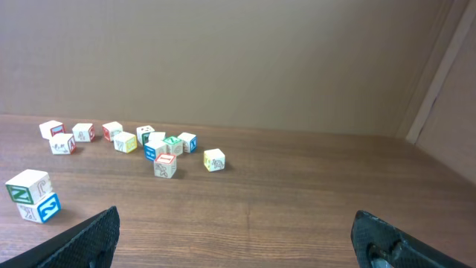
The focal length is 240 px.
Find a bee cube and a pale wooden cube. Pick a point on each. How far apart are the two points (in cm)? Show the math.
Bee cube: at (124, 138), depth ~ 46.9 cm
Pale wooden cube: at (28, 186), depth ~ 28.1 cm
Offset in the image plane ~ 5.8 cm
Depth offset = 46.9 - 28.1 = 18.8 cm
Straight-line distance = sqrt(offset in the image plane**2 + depth offset**2) = sqrt(5.8**2 + 18.8**2) = 19.7 cm
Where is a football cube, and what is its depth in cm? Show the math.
Pixel: (62, 141)
Edges: (62, 133), (62, 154)
Size in pixels = 154 - 133 = 21 px
True size ~ 3.9 cm
Depth = focal length * true size / size in pixels = 240 * 3.9 / 21 = 44.6 cm
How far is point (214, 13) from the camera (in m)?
0.531
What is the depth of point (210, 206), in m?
0.362
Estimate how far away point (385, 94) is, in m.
0.630
